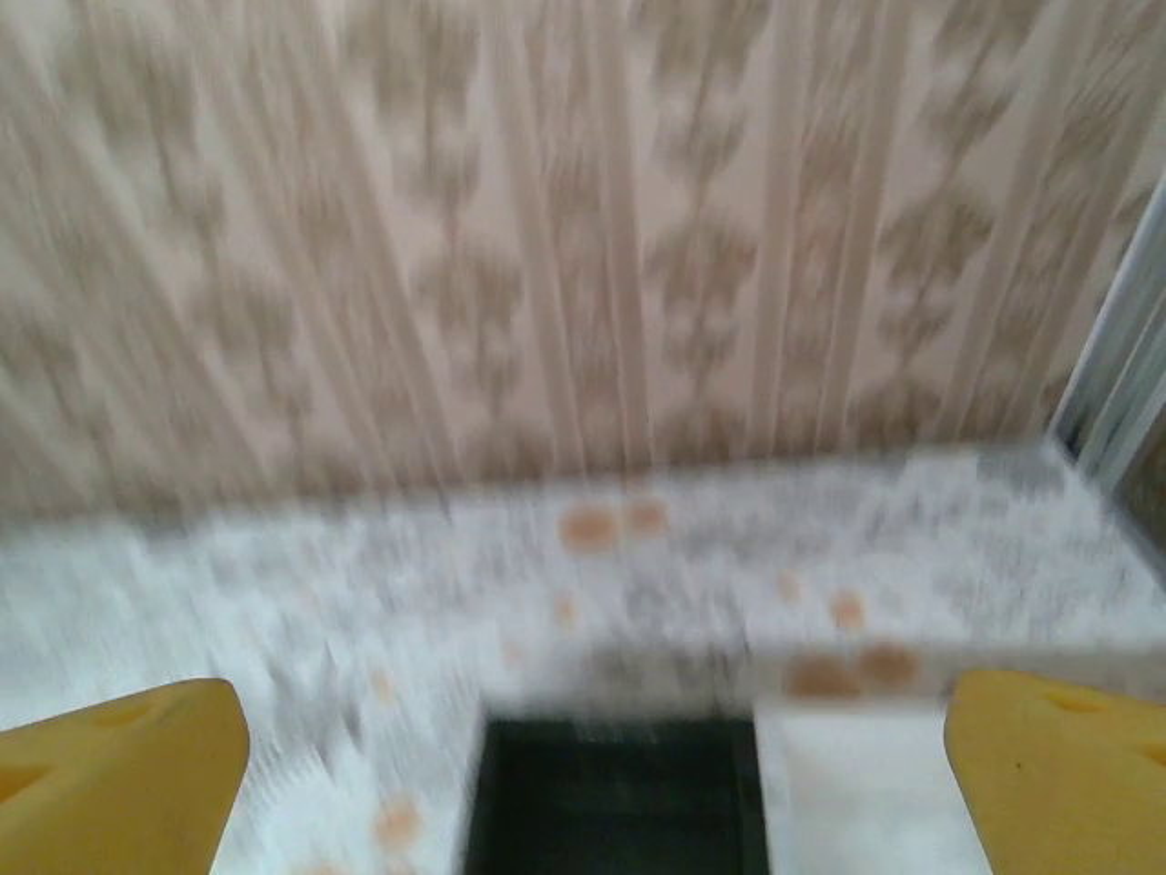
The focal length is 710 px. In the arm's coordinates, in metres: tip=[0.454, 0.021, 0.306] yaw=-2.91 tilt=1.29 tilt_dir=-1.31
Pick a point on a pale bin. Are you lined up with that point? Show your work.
Pale bin: pixel (848, 804)
Spot straight below the gripper: below the image
Gap right in the image: about 0.094 m
Gap up in the image: about 0.095 m
Image right, in the arm's axes = (cos(yaw), sin(yaw)) = (cos(-2.91), sin(-2.91)) = (-0.973, -0.230)
Image up, in the arm's axes = (-sin(yaw), cos(yaw)) = (0.230, -0.973)
Move = gap right * image right + gap up * image up = 0.094 * (-0.973, -0.230) + 0.095 * (0.230, -0.973) = (-0.070, -0.114) m
Goal = tip + move = (0.454, 0.021) + (-0.070, -0.114) = (0.384, -0.093) m
Length of the move = sqrt((-0.070)^2 + (-0.114)^2) = 0.134 m
Lined up (within 0.02 m)? 0.134 >= 0.02, so no
